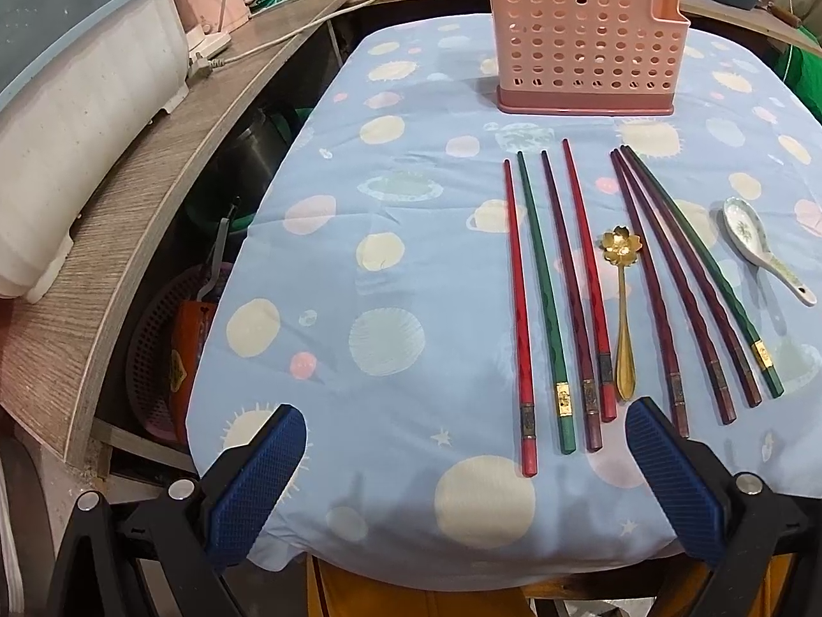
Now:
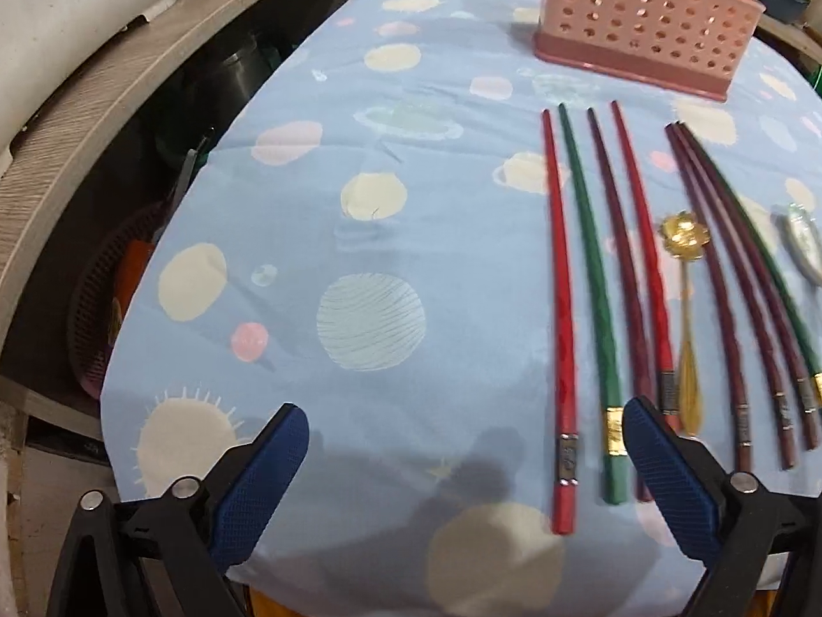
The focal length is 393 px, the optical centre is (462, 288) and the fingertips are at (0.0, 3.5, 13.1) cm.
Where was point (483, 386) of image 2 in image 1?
[467, 377]
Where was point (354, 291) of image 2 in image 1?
[373, 323]
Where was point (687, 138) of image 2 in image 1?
[629, 159]
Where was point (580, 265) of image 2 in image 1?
[534, 283]
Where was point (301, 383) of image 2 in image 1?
[343, 389]
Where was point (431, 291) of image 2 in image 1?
[427, 316]
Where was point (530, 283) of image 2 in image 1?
[498, 302]
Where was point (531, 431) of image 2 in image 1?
[503, 405]
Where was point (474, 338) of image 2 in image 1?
[459, 345]
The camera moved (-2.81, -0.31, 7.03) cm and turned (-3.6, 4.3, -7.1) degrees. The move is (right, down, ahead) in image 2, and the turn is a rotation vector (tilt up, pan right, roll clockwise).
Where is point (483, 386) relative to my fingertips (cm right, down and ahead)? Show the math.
In image 1: (467, 377)
Lens distortion: small
With the camera's turn undone = (467, 377) rotated by (3.6, -4.3, 7.1) degrees = (428, 350)
Parallax in x = 428 - 483 = -55 px
Pixels from centre = 428 - 462 = -34 px
Depth = (focal length × move right - pixels from centre × move ahead) / parallax = (393 × (-2.81) - (-34) × 7.03) / (-55) = (-1104.33 - (-239.02)) / (-55) = -865.31 / (-55) = 15.7 cm
Right of the camera = (x - centre x) × depth / focal length = (483 - 462) × 15.7 / 393 = 0.8 cm
Down from the camera = (y - centre y) × depth / focal length = (386 - 288) × 15.7 / 393 = 3.9 cm
From the fingertips = (right, down, depth) - fingertips = (0.8, 3.9, 15.7) - (0.0, 3.5, 13.1) = (0.8, 0.4, 2.6) cm
If I closed now, would that point be between the fingertips? no
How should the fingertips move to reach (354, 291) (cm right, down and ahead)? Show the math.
In image 1: (373, 323)
Lens distortion: small
With the camera's turn undone = (373, 323) rotated by (3.6, -4.3, 7.1) degrees = (340, 285)
Parallax in x = 340 - 354 = -14 px
Pixels from centre = 340 - 462 = -122 px
Depth = (focal length × move right - pixels from centre × move ahead) / parallax = (393 × (-2.81) - (-122) × 7.03) / (-14) = (-1104.33 - (-857.66)) / (-14) = -246.67 / (-14) = 17.6 cm
Right of the camera ≈ -5.0 cm
Down from the camera ≈ 0.2 cm
From the fingertips = (right, down, depth) - fingertips = (-5.0, 0.2, 17.6) - (0.0, 3.5, 13.1) = (-5.0, -3.3, 4.5) cm
If I closed now, would that point be between the fingertips? no
